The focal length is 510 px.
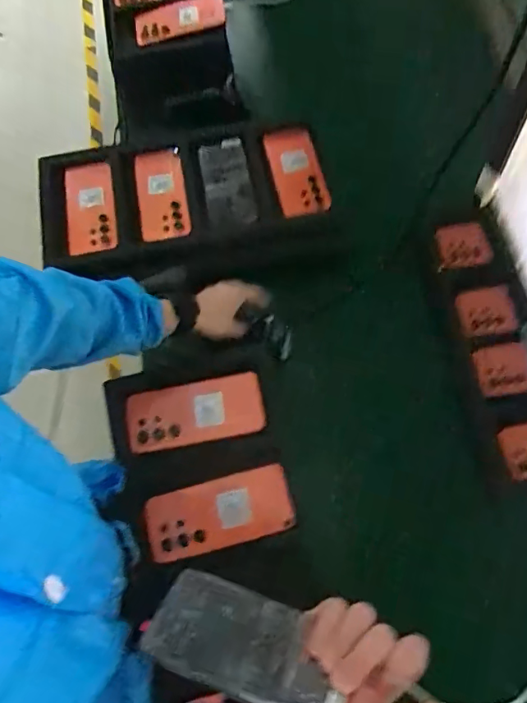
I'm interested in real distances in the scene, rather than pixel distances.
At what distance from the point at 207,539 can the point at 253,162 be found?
619 mm

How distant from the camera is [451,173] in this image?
1283 mm

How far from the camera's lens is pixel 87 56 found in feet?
6.594

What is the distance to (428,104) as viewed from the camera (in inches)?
47.32

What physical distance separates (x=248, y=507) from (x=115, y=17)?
3.177ft

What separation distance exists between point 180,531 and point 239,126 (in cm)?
68.2

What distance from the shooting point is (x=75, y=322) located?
1.734ft

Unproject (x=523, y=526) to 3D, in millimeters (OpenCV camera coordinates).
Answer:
(381, 257, 742)

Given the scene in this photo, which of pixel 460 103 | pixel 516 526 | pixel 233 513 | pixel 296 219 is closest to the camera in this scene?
pixel 233 513

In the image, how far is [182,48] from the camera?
948mm

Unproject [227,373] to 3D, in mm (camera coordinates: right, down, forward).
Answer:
(-48, 29, 683)

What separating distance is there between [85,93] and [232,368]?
1795 millimetres

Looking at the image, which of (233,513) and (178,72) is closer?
(233,513)

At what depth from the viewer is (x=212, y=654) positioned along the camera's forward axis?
403 millimetres

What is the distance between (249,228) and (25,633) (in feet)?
2.234

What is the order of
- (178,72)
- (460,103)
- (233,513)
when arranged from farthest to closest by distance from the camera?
(460,103) → (178,72) → (233,513)

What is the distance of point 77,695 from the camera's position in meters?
0.349

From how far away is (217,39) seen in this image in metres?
0.956

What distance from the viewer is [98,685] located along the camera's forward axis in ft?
1.261

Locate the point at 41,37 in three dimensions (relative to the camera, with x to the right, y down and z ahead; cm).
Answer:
(-88.5, -125.2, 201.9)

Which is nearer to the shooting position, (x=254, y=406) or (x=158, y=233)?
(x=254, y=406)

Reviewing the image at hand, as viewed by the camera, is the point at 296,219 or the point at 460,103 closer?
the point at 296,219

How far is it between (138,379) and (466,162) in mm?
994
